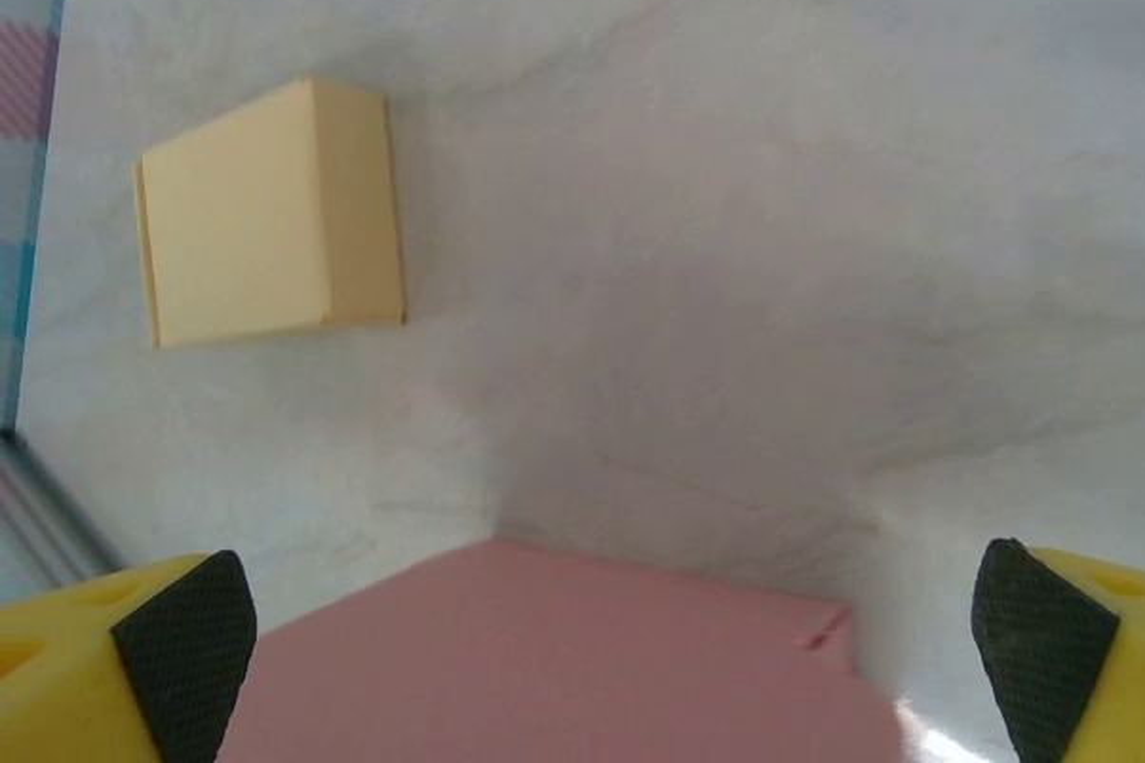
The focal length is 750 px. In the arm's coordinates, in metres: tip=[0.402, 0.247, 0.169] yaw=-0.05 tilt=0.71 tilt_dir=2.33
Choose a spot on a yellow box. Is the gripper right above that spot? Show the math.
Yellow box: at (269, 212)
Where the gripper would land: (885, 426)
Error right in the picture ≈ -0.247 m
Error up in the picture ≈ 0.082 m
Picture right, in the arm's axes = (cos(yaw), sin(yaw)) = (cos(-0.05), sin(-0.05)) = (0.999, -0.050)
Picture up, in the arm's axes = (-sin(yaw), cos(yaw)) = (0.050, 0.999)
Move = error right × picture right + error up × picture up = -0.247 × (0.999, -0.050) + 0.082 × (0.050, 0.999) = (-0.243, 0.094) m
New position = tip + move = (0.402, 0.247) + (-0.243, 0.094) = (0.159, 0.341) m
Distance to move = √((-0.243)² + 0.094²) = 0.261 m
Lined up (within 0.02 m)? 0.261 ≥ 0.02, so no
